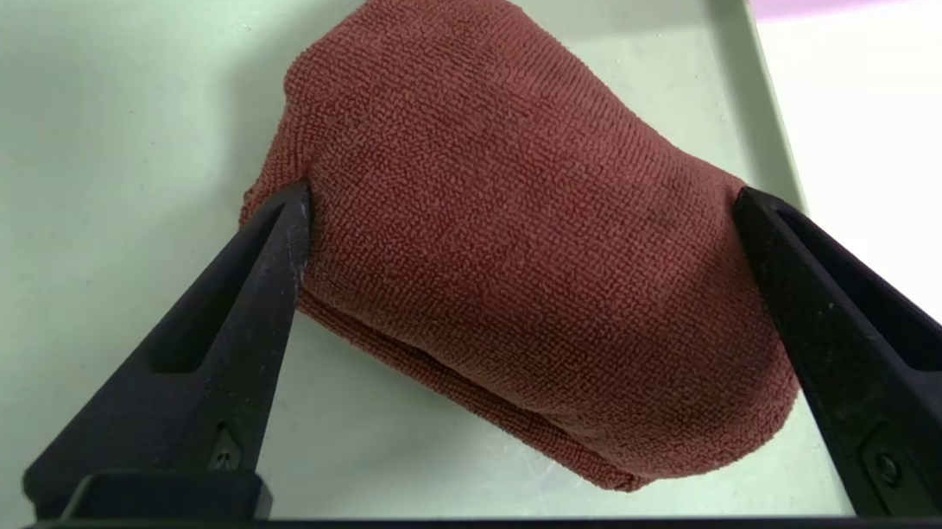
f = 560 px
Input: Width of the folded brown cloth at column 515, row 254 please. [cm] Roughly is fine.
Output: 8 cm
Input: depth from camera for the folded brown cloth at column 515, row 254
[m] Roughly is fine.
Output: 0.11 m
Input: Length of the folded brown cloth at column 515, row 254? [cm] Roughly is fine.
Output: 12 cm
